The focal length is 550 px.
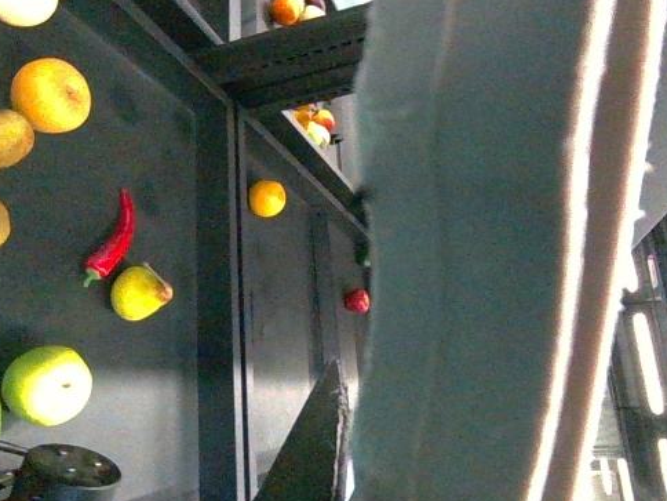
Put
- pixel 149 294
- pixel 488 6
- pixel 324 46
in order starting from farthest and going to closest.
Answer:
pixel 324 46 → pixel 149 294 → pixel 488 6

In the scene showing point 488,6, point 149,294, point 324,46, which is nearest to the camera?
point 488,6

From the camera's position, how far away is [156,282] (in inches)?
27.21

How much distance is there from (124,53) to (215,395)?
1.745 feet

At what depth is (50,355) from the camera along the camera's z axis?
53.1 centimetres

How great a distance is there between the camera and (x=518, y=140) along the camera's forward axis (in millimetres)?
49

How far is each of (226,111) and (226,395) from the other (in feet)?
1.625

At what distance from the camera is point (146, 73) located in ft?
2.775

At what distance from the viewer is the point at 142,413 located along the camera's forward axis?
719 millimetres

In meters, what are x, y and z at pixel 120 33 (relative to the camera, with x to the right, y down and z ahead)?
(-0.296, -0.301, 0.752)

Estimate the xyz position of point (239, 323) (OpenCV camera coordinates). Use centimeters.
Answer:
(-15.4, 11.9, 88.6)

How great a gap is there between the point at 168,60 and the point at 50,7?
25.4 cm

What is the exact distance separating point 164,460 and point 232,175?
47.4 centimetres

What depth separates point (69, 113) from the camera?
0.591m

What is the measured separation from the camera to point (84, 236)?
0.668 meters

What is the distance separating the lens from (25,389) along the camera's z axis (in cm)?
50.6

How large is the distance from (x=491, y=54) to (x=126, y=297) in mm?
689

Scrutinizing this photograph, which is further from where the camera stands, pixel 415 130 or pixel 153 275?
pixel 153 275

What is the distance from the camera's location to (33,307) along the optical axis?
22.74 inches

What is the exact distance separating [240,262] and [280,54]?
0.358 m

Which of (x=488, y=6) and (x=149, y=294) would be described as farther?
(x=149, y=294)

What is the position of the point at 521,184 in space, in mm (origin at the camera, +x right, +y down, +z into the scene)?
(17, -6, 50)

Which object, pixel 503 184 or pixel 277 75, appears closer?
pixel 503 184
